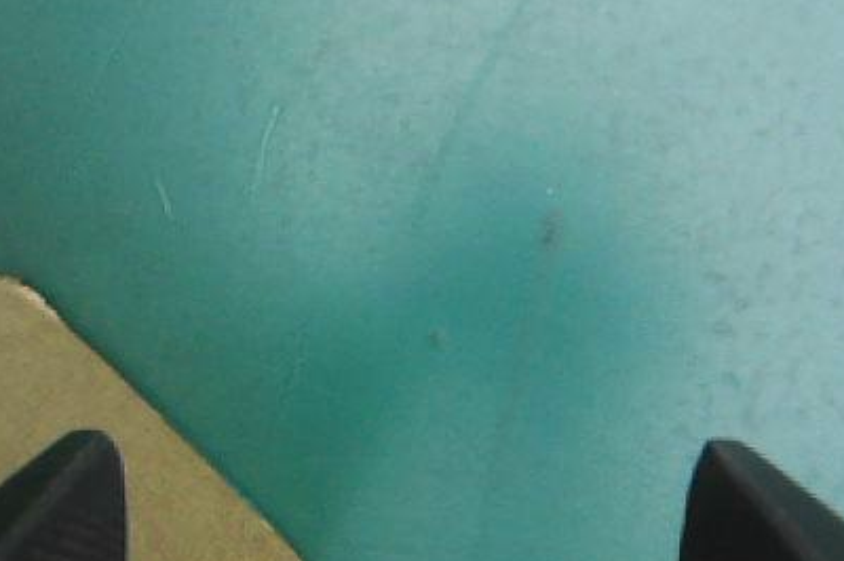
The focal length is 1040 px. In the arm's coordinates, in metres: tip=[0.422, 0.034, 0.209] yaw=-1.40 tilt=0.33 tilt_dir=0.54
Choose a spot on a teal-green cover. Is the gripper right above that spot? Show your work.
Teal-green cover: pixel (606, 95)
Going straight down, the gripper lands at: (460, 343)
Error right in the image: about 0.032 m
Error up in the image: about 0.059 m
Image right, in the arm's axes = (cos(yaw), sin(yaw)) = (cos(-1.40), sin(-1.40)) = (0.170, -0.985)
Image up, in the arm's axes = (-sin(yaw), cos(yaw)) = (0.985, 0.170)
Move = error right * image right + error up * image up = 0.032 * (0.170, -0.985) + 0.059 * (0.985, 0.170) = (0.064, -0.021) m
Target = tip + move = (0.422, 0.034) + (0.064, -0.021) = (0.486, 0.013) m
Length of the move = sqrt(0.064^2 + (-0.021)^2) = 0.067 m
Lined up (within 0.02 m)? 0.067 >= 0.02, so no
